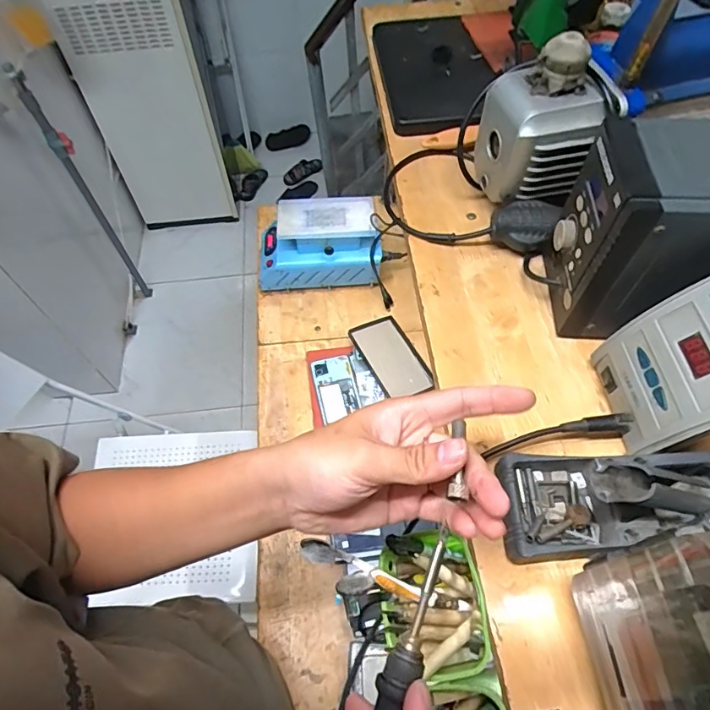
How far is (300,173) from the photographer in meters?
2.161

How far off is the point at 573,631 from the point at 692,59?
19.28 inches

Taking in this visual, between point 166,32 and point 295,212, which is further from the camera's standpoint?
point 166,32

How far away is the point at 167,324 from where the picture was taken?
1756mm

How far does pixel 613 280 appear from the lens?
1.309 ft

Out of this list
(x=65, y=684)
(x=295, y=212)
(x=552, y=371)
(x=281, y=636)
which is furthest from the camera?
(x=295, y=212)

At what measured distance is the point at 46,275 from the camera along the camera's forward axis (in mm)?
1823

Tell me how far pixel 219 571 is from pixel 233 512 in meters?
0.721

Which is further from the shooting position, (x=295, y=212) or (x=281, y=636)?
(x=295, y=212)

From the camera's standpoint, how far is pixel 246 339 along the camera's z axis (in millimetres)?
1732

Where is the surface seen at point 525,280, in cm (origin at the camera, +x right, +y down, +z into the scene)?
(17.5, -7.7, 50.4)

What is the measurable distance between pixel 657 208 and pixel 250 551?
34.26 inches

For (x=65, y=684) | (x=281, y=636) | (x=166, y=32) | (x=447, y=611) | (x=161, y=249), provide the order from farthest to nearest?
(x=161, y=249), (x=166, y=32), (x=281, y=636), (x=447, y=611), (x=65, y=684)

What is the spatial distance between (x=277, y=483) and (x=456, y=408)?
0.122 metres

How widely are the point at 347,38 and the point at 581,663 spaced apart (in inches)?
57.15

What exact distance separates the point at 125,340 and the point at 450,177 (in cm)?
142.2

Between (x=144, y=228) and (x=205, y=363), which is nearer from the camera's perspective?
(x=205, y=363)

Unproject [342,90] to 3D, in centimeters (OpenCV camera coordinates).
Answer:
(-3.7, -78.0, 145.2)

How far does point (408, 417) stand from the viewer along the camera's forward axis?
0.305 m

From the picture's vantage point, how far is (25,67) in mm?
1237

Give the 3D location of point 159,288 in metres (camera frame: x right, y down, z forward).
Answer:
(-0.742, -0.251, 1.832)

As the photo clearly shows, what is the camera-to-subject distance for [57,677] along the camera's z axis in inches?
8.90

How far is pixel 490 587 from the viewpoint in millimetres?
359
